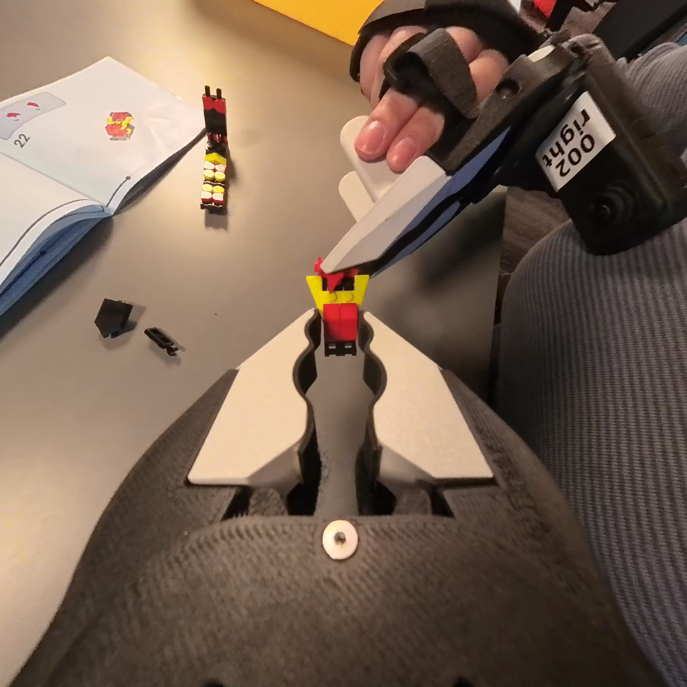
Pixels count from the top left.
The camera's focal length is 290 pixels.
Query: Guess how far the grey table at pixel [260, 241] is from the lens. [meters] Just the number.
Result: 0.233
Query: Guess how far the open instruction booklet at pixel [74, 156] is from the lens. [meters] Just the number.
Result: 0.206
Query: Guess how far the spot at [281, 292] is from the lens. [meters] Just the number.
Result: 0.223
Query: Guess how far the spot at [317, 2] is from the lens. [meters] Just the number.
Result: 0.323
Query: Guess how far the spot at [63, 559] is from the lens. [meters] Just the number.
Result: 0.142
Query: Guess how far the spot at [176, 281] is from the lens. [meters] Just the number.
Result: 0.203
